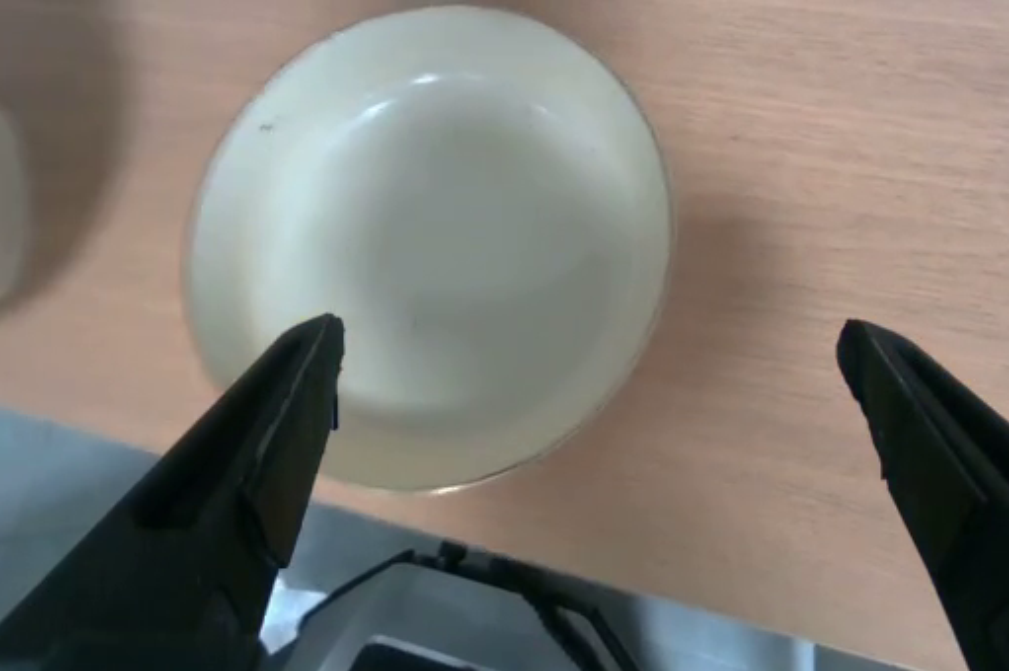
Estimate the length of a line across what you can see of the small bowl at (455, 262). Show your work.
Real span ≈ 14.3 cm
Edge pixels: (257, 96), (612, 395)
Span in pixels = √((612 − 257)² + (395 − 96)²) = 464 px
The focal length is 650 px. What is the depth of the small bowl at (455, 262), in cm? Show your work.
Depth = focal length × real span ÷ span in pixels = 650 × 14.3 ÷ 464 = 20.0 cm
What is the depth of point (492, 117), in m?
0.214
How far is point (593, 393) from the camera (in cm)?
18.1
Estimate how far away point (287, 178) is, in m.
0.210
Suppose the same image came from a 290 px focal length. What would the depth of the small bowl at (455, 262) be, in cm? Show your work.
Depth = focal length × real span ÷ span in pixels = 290 × 14.3 ÷ 464 = 8.9 cm
